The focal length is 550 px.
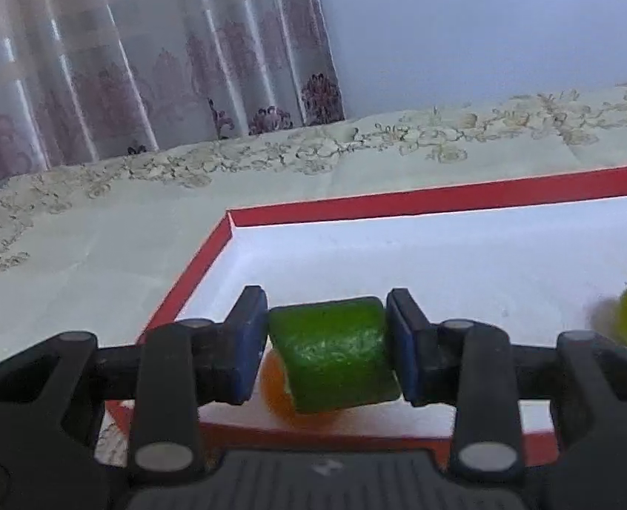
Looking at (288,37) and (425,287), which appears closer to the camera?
(425,287)

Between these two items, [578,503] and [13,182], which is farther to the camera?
[13,182]

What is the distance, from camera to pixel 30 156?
782 millimetres

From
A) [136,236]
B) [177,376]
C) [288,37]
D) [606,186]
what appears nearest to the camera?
[177,376]

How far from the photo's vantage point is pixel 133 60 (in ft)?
2.89

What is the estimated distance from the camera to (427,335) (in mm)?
112

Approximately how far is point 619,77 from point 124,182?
911 mm

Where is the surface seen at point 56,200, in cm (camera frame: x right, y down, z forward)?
(-28.2, -5.2, 56.0)

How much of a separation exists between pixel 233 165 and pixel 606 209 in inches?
13.85

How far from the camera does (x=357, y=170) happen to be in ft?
1.55

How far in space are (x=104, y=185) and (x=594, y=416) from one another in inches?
22.20

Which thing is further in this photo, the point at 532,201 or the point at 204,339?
the point at 532,201

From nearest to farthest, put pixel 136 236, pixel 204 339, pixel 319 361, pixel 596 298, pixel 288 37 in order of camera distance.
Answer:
pixel 204 339
pixel 319 361
pixel 596 298
pixel 136 236
pixel 288 37

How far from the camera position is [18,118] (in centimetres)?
75.8

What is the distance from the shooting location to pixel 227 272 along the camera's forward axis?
0.37 metres

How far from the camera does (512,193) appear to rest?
33.5 centimetres

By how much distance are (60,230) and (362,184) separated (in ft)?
0.95

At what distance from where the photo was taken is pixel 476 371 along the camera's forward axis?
0.288ft

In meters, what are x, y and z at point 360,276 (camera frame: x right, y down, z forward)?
(0.029, 0.013, 0.343)

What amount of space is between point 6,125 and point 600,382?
34.75 inches

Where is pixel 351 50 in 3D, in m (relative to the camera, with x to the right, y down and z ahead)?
(0.088, -0.471, 1.217)

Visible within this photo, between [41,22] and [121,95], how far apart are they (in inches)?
7.60

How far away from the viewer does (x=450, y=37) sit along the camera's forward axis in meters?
1.06
